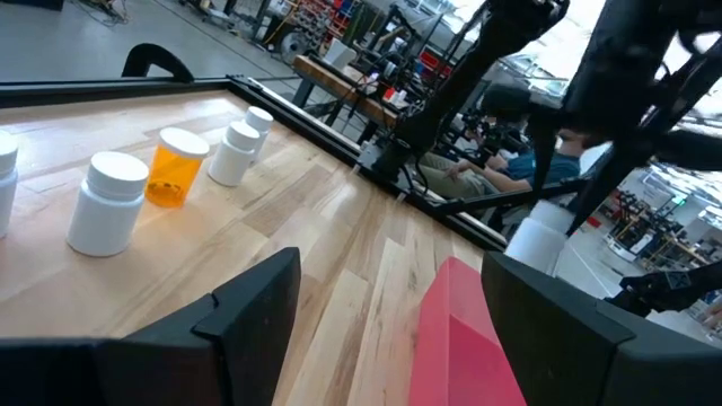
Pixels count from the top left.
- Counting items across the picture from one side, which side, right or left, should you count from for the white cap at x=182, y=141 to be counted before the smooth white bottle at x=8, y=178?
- Right
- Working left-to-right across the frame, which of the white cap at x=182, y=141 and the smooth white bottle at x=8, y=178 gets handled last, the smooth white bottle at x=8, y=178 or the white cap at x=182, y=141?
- The white cap
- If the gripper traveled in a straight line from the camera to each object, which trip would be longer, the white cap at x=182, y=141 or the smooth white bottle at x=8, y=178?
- The white cap
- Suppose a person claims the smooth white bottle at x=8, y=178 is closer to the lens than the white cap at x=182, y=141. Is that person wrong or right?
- Right
